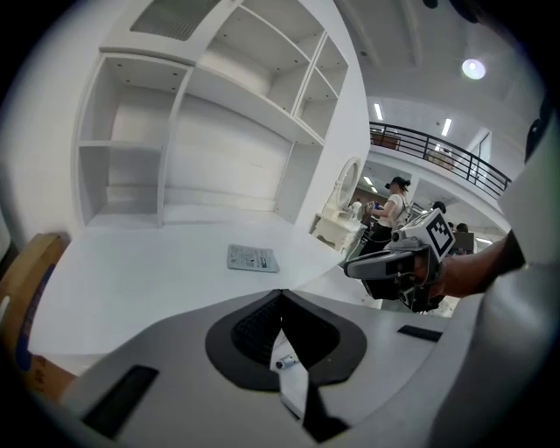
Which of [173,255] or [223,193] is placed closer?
[173,255]

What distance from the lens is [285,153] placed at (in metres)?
0.829

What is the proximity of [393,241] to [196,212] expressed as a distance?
2.210 feet

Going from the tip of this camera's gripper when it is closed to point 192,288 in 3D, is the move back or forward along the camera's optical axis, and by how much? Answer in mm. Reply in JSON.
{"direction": "forward", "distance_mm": 120}

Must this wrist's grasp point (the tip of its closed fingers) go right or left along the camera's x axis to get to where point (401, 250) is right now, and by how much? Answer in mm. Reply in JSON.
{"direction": "right", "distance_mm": 196}

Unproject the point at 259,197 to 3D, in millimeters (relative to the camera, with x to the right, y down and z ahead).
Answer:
(-130, -186, 863)

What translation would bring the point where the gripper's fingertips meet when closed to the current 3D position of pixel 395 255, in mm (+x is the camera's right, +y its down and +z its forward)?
(163, -8, 45)

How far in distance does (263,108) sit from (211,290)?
0.653 m

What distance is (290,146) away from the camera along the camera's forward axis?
82.8 cm

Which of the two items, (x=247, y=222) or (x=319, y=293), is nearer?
(x=319, y=293)

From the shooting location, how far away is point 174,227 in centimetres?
38.5

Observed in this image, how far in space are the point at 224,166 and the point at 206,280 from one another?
1.882 ft

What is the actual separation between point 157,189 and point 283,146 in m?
0.751

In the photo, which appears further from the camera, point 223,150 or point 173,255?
point 223,150

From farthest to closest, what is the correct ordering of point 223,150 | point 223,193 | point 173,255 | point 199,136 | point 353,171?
point 353,171 → point 223,193 → point 223,150 → point 199,136 → point 173,255

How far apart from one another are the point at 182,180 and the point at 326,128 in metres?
0.816

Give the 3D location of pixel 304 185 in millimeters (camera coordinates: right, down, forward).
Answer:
(159, -242, 787)

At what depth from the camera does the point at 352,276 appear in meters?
0.176

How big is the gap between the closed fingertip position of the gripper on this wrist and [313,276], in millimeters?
334

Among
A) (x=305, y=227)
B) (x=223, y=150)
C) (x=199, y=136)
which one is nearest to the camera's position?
(x=199, y=136)

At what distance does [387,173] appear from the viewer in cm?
355.7

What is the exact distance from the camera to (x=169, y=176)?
0.474 meters

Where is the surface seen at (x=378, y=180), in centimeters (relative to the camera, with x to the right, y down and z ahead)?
(364.3, -163.9, 405.3)

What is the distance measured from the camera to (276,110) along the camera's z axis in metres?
0.431

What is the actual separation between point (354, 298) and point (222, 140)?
3.269 feet

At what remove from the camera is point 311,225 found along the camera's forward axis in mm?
1577

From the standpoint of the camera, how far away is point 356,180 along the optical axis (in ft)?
6.002
